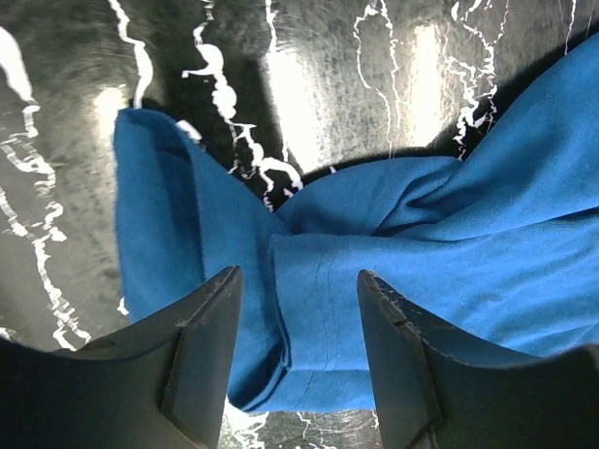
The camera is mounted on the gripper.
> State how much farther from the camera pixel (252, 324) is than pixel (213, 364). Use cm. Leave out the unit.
7.9
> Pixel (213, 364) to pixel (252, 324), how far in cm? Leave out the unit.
7.9
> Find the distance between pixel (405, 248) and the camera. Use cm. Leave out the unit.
17.1
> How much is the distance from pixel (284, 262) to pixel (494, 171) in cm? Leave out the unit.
10.7
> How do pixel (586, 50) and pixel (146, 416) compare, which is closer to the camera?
pixel (146, 416)
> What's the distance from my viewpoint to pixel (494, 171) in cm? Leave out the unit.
17.6
